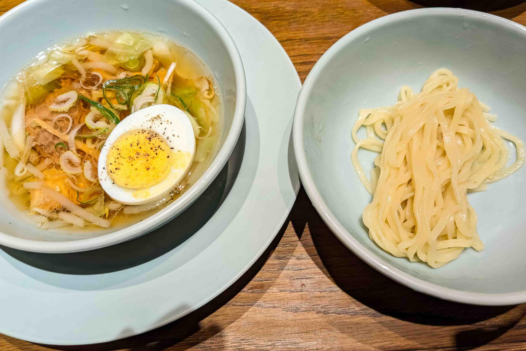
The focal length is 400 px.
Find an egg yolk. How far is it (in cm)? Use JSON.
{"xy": [139, 160], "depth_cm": 19.6}
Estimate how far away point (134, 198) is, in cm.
19.3
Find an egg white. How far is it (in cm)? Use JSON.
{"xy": [172, 136], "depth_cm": 20.2}
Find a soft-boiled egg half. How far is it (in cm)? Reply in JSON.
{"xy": [146, 155], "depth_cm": 19.6}
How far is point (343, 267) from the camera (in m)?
0.178
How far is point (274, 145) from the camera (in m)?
0.183
